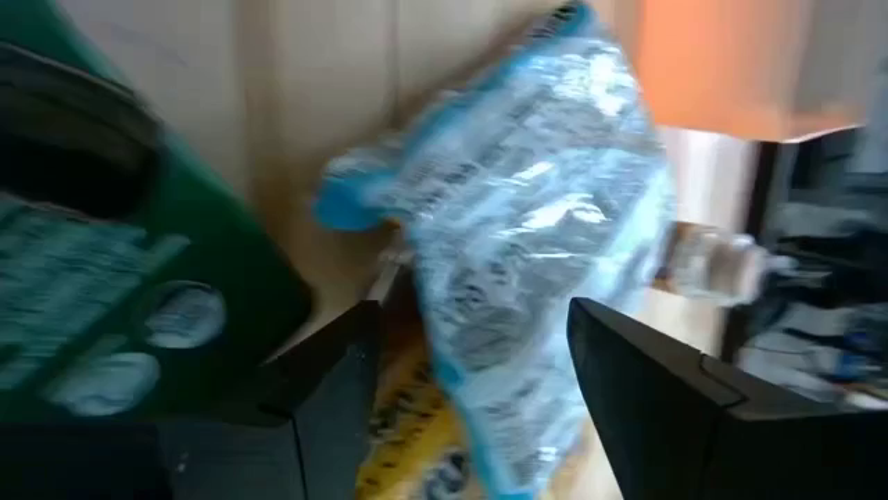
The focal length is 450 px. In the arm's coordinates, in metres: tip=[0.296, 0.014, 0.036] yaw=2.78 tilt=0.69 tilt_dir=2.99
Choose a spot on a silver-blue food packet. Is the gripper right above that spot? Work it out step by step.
Silver-blue food packet: at (534, 279)
Spot straight below the gripper: (475, 318)
Gap right in the image ≈ 0.021 m
Gap up in the image ≈ 0.007 m
Image right, in the arm's axes = (cos(yaw), sin(yaw)) = (cos(2.78), sin(2.78)) = (-0.935, 0.354)
Image up, in the arm's axes = (-sin(yaw), cos(yaw)) = (-0.354, -0.935)
Move = gap right × image right + gap up × image up = 0.021 × (-0.935, 0.354) + 0.007 × (-0.354, -0.935) = (-0.022, 0.001) m
Target = tip + move = (0.296, 0.014) + (-0.022, 0.001) = (0.274, 0.015) m
Length of the move = √((-0.022)² + 0.001²) = 0.022 m
Lined up (within 0.02 m)? 0.022 ≥ 0.02, so no
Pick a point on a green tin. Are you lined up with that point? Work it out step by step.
Green tin: at (118, 334)
Spot straight below the gripper: (475, 318)
Gap right in the image ≈ -0.071 m
Gap up in the image ≈ 0.010 m, ignoring height (the point only appears below the landing spot because of the viewpoint)
Image right, in the arm's axes = (cos(yaw), sin(yaw)) = (cos(2.78), sin(2.78)) = (-0.935, 0.354)
Image up, in the arm's axes = (-sin(yaw), cos(yaw)) = (-0.354, -0.935)
Move = gap right × image right + gap up × image up = -0.071 × (-0.935, 0.354) + 0.010 × (-0.354, -0.935) = (0.063, -0.034) m
Target = tip + move = (0.296, 0.014) + (0.063, -0.034) = (0.359, -0.020) m
Length of the move = √(0.063² + (-0.034)²) = 0.072 m
Lined up (within 0.02 m)? 0.072 ≥ 0.02, so no
